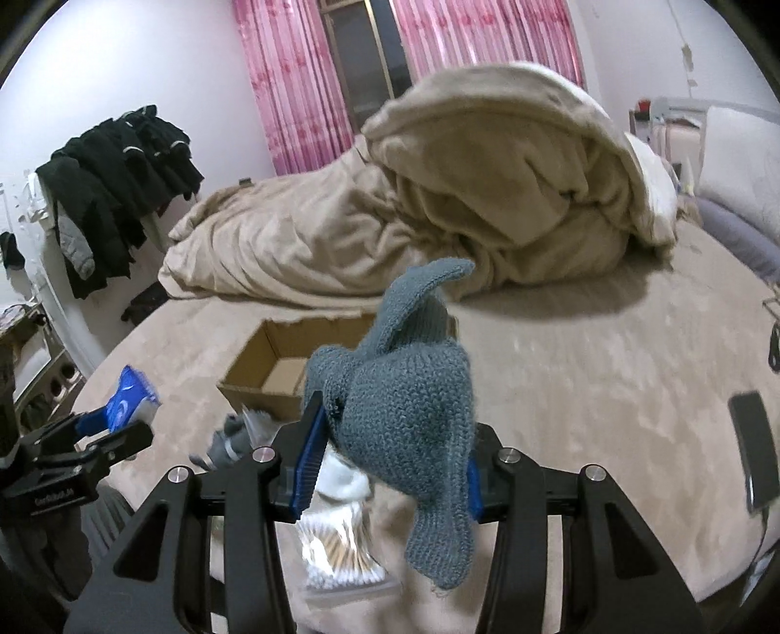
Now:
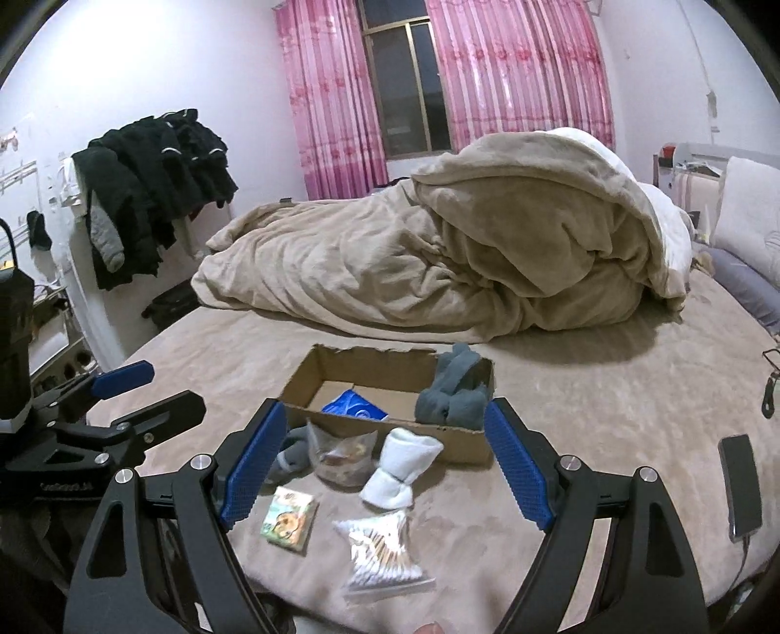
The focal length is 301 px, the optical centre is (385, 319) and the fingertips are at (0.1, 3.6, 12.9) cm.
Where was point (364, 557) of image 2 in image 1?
[315, 558]
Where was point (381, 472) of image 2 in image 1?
[330, 458]
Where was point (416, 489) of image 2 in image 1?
[372, 475]
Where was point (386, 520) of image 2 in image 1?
[340, 513]
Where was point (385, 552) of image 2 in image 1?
[339, 551]
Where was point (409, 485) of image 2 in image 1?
[363, 470]
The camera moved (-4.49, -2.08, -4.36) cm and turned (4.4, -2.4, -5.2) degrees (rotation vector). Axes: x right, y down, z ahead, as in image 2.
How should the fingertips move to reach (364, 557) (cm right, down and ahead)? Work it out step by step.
In image 1: (315, 558)
Lens distortion: too large to triangulate
Depth ~ 20.6 cm
Right of the camera ~ -1.9 cm
Down from the camera ~ 21.3 cm
From the fingertips = (right, down, depth) - fingertips = (-1.9, 21.3, 20.6) - (0.1, 3.6, 12.9) = (-2.0, 17.7, 7.7) cm
Is that point where the fingertips would close? no
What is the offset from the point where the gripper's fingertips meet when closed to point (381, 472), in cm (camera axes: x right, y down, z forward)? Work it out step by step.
In image 1: (330, 458)
Lens distortion: too large to triangulate
Depth ~ 27.2 cm
Right of the camera ~ -0.4 cm
Down from the camera ~ 15.3 cm
From the fingertips = (right, down, depth) - fingertips = (-0.4, 15.3, 27.2) - (0.1, 3.6, 12.9) = (-0.5, 11.7, 14.3) cm
Is that point where the fingertips would close? no
